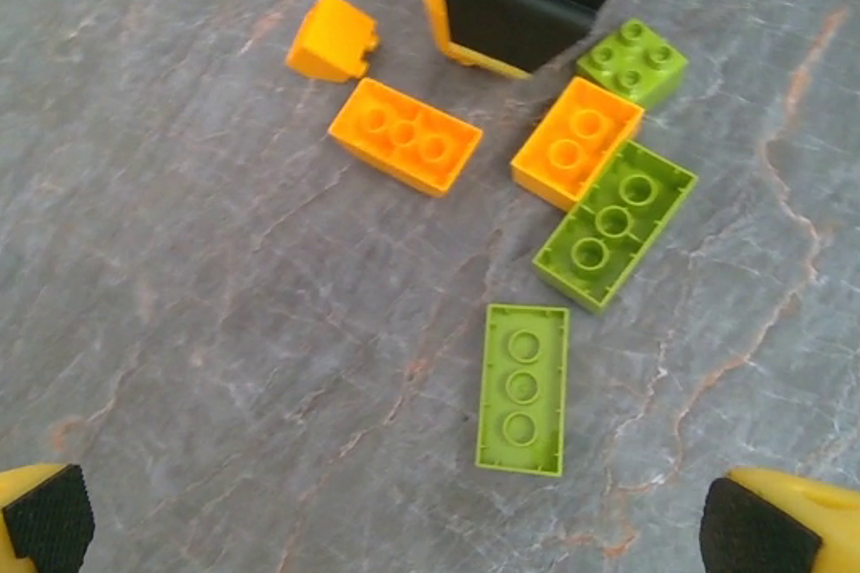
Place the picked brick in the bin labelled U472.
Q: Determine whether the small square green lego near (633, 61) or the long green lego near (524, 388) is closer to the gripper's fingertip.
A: the long green lego
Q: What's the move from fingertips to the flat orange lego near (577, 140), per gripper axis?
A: 0.074 m right, 0.003 m up, 0.188 m forward
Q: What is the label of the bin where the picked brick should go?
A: The picked brick should go in the bin labelled U472.
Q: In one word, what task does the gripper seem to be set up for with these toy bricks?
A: Sorting
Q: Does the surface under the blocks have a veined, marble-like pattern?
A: Yes, the grey surface has veins running through it like marble.
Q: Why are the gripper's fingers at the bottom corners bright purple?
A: They aren't purple; the gripper's fingers are yellow with black pads.
